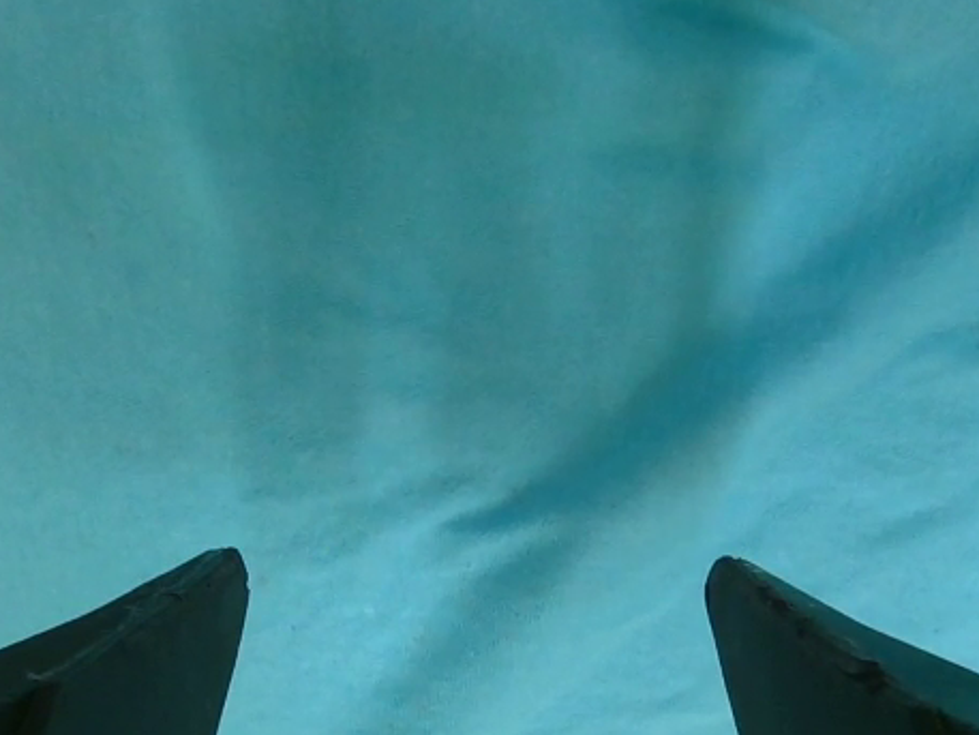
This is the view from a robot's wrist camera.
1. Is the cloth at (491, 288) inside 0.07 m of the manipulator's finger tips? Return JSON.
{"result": true}
